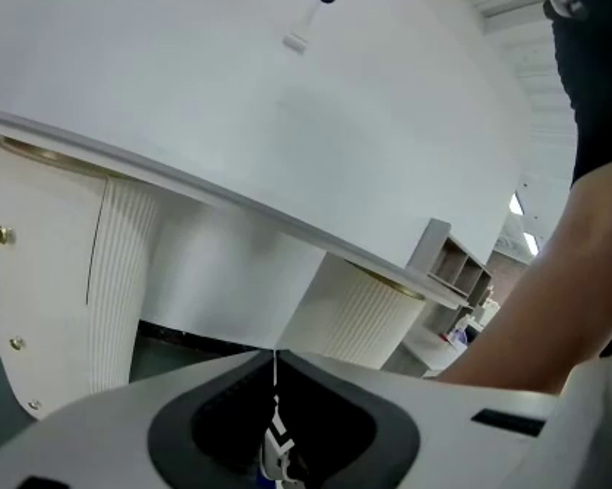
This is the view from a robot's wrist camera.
I want the one farther from the camera, the surface at (352, 173) or the surface at (129, 330).

surface at (352, 173)

Nearer to camera: the surface at (229, 125), or the surface at (448, 333)?

surface at (229, 125)

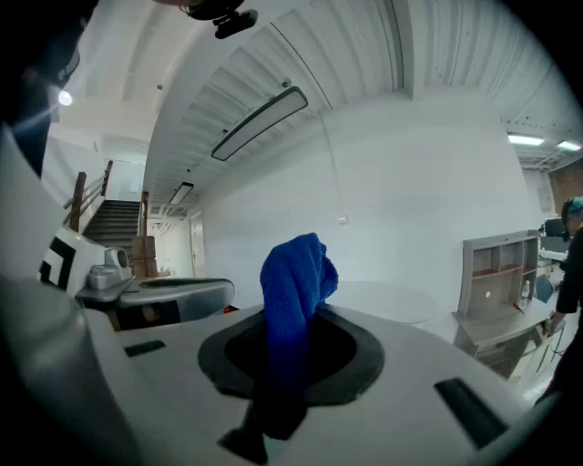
I want the one farther from the camera, the cloth at (294, 299) or the surface at (219, 227).

surface at (219, 227)

Nearer to camera: the surface at (303, 205), or the surface at (214, 196)?

surface at (303, 205)

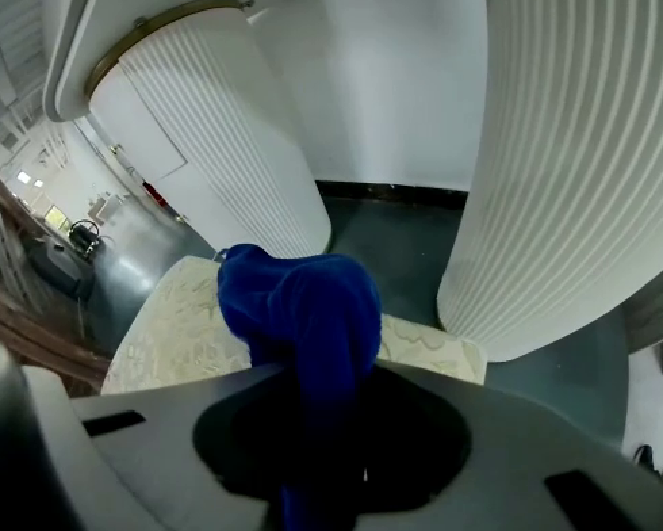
I want the one farther from the camera, the blue cloth at (305, 305) or the surface at (479, 267).

surface at (479, 267)

Nearer to camera: the surface at (351, 95), or the cushioned seat at (171, 320)?

cushioned seat at (171, 320)

